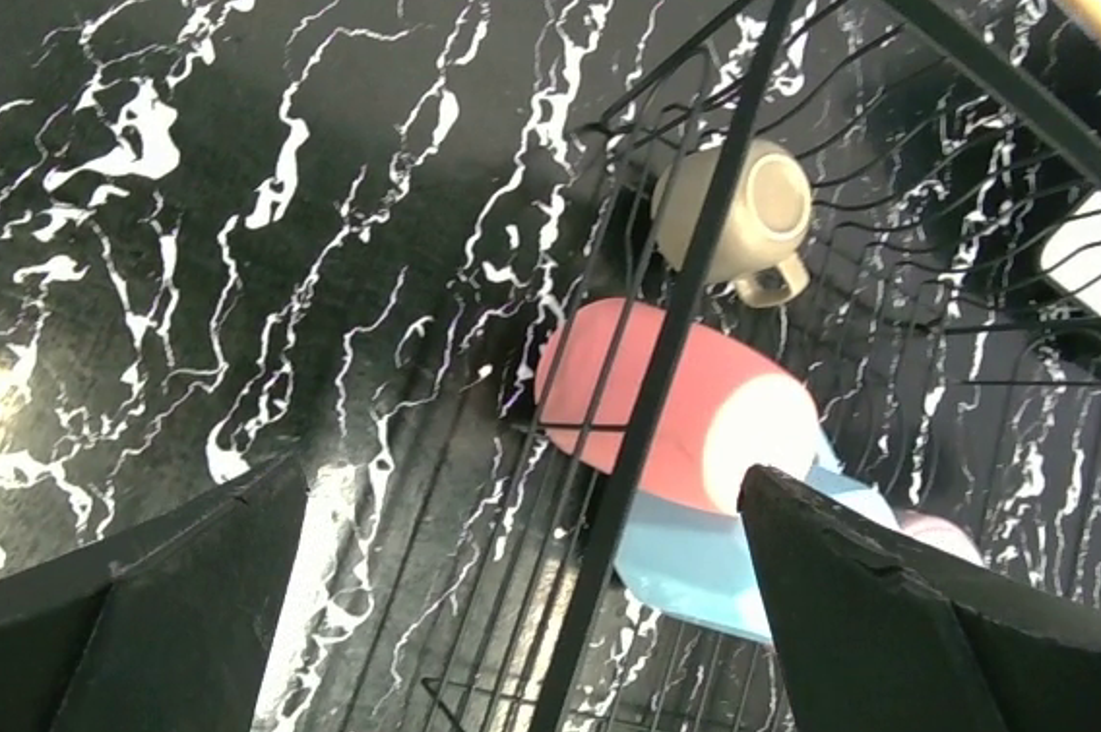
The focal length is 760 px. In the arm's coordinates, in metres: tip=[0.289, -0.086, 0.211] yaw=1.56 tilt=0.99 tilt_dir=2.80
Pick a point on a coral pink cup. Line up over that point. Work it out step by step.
Coral pink cup: at (737, 413)
Going straight down, the gripper lands at: (326, 440)
Offset right in the image: about 0.109 m
Offset up in the image: about 0.014 m
Image right, in the arm's axes = (cos(yaw), sin(yaw)) = (cos(1.56), sin(1.56)) = (0.011, 1.000)
Image up, in the arm's axes = (-sin(yaw), cos(yaw)) = (-1.000, 0.011)
Move = offset right * image right + offset up * image up = 0.109 * (0.011, 1.000) + 0.014 * (-1.000, 0.011) = (-0.013, 0.109) m
New position = tip + move = (0.289, -0.086) + (-0.013, 0.109) = (0.276, 0.023) m
Distance to move = sqrt((-0.013)^2 + 0.109^2) = 0.110 m
Already lined up (within 0.02 m)? 0.110 >= 0.02, so no
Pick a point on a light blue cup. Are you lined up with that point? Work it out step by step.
Light blue cup: at (681, 558)
Going straight down, the gripper lands at: (326, 440)
Offset right in the image: about 0.131 m
Offset up in the image: about -0.047 m
Image right, in the arm's axes = (cos(yaw), sin(yaw)) = (cos(1.56), sin(1.56)) = (0.011, 1.000)
Image up, in the arm's axes = (-sin(yaw), cos(yaw)) = (-1.000, 0.011)
Move = offset right * image right + offset up * image up = 0.131 * (0.011, 1.000) + (-0.047) * (-1.000, 0.011) = (0.048, 0.130) m
New position = tip + move = (0.289, -0.086) + (0.048, 0.130) = (0.337, 0.044) m
Distance to move = sqrt(0.048^2 + 0.130^2) = 0.139 m
Lined up (within 0.02 m)? 0.139 >= 0.02, so no
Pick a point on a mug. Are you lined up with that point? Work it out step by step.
Mug: at (772, 204)
Going straight down, the gripper lands at: (326, 440)
Offset right in the image: about 0.181 m
Offset up in the image: about 0.110 m
Image right, in the arm's axes = (cos(yaw), sin(yaw)) = (cos(1.56), sin(1.56)) = (0.011, 1.000)
Image up, in the arm's axes = (-sin(yaw), cos(yaw)) = (-1.000, 0.011)
Move = offset right * image right + offset up * image up = 0.181 * (0.011, 1.000) + 0.110 * (-1.000, 0.011) = (-0.108, 0.182) m
New position = tip + move = (0.289, -0.086) + (-0.108, 0.182) = (0.181, 0.096) m
Distance to move = sqrt((-0.108)^2 + 0.182^2) = 0.212 m
Lined up (within 0.02 m)? 0.212 >= 0.02, so no
